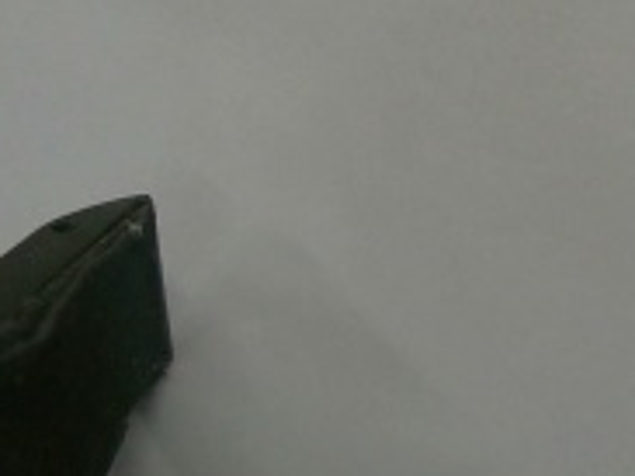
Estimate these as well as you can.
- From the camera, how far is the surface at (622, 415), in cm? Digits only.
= 9.3
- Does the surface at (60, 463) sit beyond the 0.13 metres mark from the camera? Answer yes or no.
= no
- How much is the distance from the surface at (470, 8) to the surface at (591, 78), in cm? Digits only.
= 2.4
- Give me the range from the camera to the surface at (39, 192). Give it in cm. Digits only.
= 10.9
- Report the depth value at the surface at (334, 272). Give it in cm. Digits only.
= 10.8
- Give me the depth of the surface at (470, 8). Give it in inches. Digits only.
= 4.7
